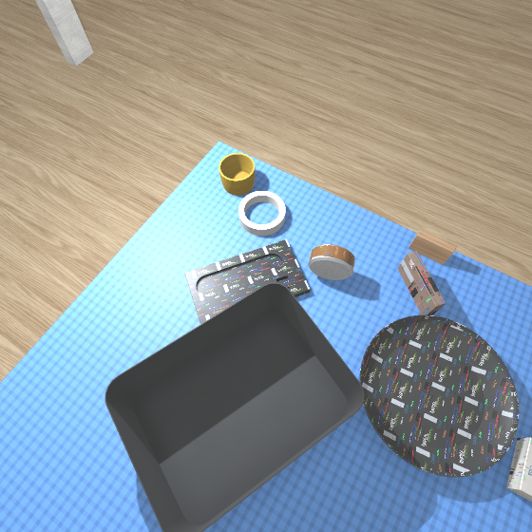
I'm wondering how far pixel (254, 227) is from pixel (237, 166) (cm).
17.5

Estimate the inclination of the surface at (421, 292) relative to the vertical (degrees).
0

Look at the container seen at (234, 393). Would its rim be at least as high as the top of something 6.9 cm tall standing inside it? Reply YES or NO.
YES

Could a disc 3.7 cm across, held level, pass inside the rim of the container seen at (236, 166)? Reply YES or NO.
YES

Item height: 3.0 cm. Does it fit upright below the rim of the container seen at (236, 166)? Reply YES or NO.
YES

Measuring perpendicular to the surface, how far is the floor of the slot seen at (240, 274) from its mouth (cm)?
0.6

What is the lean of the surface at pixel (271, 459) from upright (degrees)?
90

